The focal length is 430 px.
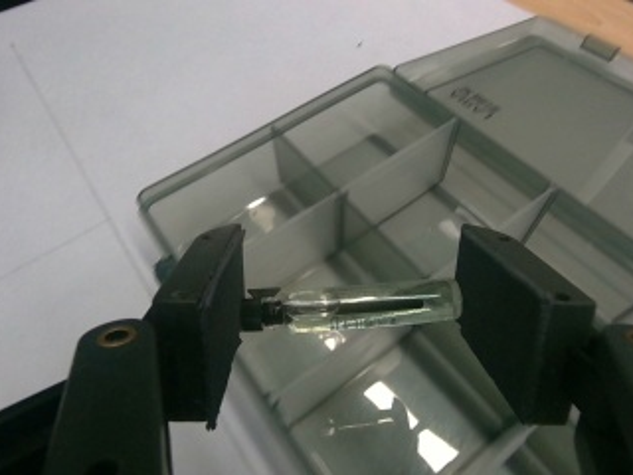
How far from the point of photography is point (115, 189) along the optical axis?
0.736ft

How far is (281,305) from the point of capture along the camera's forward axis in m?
0.086

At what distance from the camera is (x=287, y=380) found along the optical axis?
0.166m

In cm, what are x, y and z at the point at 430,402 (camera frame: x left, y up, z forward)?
(-4.2, -6.1, 15.9)

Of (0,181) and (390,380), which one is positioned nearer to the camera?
(390,380)

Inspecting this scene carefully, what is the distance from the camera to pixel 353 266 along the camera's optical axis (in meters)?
0.190

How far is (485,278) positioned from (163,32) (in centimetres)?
30.1

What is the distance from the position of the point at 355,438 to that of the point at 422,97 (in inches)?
5.75

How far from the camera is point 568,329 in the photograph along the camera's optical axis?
0.068 meters

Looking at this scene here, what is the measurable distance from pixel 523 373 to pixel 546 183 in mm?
113

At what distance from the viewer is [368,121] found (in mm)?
238

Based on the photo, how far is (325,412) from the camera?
15.8cm

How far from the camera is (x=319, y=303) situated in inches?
3.40

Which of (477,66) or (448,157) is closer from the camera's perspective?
(448,157)

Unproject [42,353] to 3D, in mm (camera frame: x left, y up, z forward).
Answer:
(114, -48, 177)

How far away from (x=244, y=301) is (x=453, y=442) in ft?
0.354

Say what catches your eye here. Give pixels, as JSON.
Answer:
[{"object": "small glass vial", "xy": [368, 303]}, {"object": "compartment box", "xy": [527, 198]}]

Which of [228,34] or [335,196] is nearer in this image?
[335,196]
